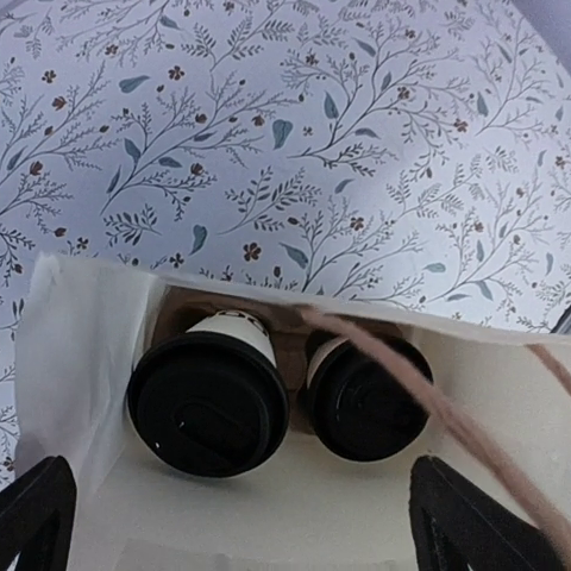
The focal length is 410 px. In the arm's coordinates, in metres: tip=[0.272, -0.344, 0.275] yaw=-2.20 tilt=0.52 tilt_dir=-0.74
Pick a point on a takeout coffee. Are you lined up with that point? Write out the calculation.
Takeout coffee: pixel (208, 401)
Spot straight below the gripper: (228, 396)
Error right in the image ≈ -0.011 m
Error up in the image ≈ -0.003 m
Image right, in the arm's axes = (cos(yaw), sin(yaw)) = (cos(-2.20), sin(-2.20)) = (-0.589, -0.808)
Image up, in the arm's axes = (-sin(yaw), cos(yaw)) = (0.808, -0.589)
Move = error right * image right + error up * image up = -0.011 * (-0.589, -0.808) + (-0.003) * (0.808, -0.589) = (0.004, 0.011) m
Goal = tip + move = (0.272, -0.344) + (0.004, 0.011) = (0.276, -0.333) m
Distance to move = sqrt(0.004^2 + 0.011^2) = 0.012 m
Lined up (within 0.02 m)? 0.012 < 0.02, so yes
